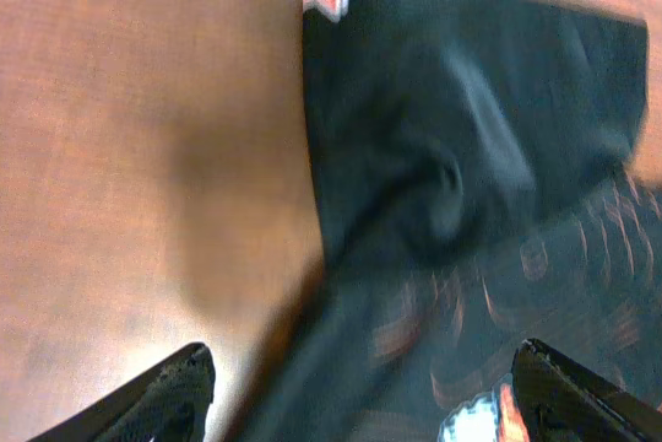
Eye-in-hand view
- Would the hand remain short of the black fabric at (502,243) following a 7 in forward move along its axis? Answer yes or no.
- No.
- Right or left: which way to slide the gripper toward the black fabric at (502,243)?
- Looks like right.
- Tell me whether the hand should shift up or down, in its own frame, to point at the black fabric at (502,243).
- Move the gripper down.
